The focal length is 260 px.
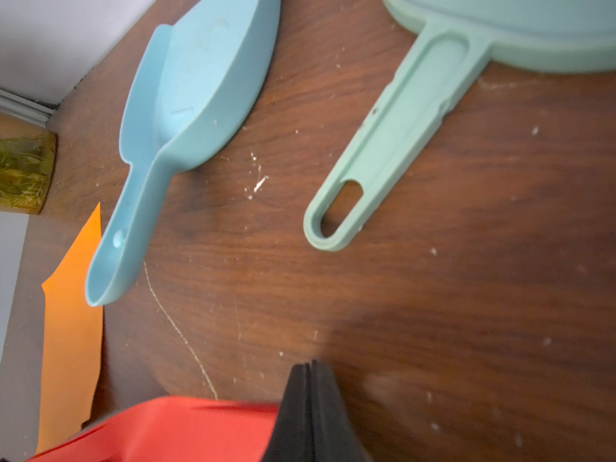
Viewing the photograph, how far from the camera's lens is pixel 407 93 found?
0.090 metres

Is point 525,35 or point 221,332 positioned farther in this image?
point 221,332

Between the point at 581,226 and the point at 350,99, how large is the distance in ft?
0.278

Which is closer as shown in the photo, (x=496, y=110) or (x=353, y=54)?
(x=496, y=110)

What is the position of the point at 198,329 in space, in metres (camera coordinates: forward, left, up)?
(0.146, 0.063, -0.053)

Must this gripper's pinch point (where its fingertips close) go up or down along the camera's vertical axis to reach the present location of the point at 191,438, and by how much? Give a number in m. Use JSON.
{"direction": "down", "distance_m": 0.046}

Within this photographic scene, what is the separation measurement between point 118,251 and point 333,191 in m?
0.122

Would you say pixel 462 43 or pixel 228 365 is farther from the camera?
pixel 228 365

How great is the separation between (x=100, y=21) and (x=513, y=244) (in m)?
0.485

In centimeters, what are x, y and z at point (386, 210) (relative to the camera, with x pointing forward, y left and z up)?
(9.6, -2.9, 0.7)

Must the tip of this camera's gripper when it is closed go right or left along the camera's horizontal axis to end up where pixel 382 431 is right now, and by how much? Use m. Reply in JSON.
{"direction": "right", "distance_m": 0.027}

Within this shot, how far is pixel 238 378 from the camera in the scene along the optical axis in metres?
0.125

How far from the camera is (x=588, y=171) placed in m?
0.069

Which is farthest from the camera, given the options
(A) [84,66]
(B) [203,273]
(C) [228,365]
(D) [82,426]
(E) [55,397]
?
(A) [84,66]

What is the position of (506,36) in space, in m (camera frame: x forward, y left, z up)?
(0.073, -0.055, 0.050)

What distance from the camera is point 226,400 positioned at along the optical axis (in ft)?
0.409

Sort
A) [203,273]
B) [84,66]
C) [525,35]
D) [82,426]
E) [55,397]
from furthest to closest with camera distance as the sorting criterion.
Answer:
[84,66]
[55,397]
[82,426]
[203,273]
[525,35]

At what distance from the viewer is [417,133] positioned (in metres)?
0.086

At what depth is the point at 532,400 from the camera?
0.068m

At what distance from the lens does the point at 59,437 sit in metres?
0.239

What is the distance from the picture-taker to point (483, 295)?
0.252ft

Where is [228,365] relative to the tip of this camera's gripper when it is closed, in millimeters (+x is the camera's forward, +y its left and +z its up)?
(34, 37, -12)

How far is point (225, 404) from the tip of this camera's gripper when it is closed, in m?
0.053

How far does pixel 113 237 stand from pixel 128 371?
106 mm

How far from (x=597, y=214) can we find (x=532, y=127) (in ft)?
0.088

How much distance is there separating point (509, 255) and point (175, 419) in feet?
0.551

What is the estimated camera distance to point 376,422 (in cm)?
8.8
